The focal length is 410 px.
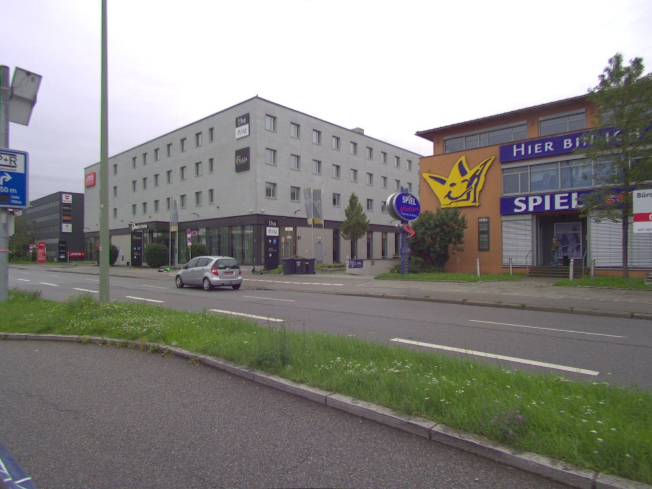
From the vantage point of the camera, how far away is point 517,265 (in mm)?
24801

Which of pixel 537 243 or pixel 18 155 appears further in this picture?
pixel 537 243

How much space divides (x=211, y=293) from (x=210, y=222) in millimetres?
25768

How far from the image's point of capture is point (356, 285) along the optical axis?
18826 millimetres

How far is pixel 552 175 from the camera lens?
2379 centimetres

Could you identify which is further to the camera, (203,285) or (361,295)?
(203,285)

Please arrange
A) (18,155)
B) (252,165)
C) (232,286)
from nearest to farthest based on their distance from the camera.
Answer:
(18,155) < (232,286) < (252,165)

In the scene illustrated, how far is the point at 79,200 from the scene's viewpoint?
72.6 m

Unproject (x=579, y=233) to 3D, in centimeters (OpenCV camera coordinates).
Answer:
(1492, -61, 2451)

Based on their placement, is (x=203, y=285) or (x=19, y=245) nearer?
(x=203, y=285)

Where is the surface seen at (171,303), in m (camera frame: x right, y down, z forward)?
(-4.90, 1.82, 12.76)

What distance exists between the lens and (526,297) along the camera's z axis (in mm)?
13464

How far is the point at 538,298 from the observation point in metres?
13.1

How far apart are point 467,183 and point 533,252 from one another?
5750 millimetres

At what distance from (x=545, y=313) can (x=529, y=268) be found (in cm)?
1449

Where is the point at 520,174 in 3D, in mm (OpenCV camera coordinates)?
(11683, -4083, 24853)

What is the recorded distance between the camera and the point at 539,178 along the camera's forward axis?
24.2 meters

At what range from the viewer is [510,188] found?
2534 centimetres

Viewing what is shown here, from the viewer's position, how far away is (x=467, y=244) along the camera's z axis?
87.8 ft

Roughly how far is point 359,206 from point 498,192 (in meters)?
13.4

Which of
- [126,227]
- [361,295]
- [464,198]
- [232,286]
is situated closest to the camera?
[361,295]

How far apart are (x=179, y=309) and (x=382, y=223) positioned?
140 ft

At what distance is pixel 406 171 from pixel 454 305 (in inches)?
1825
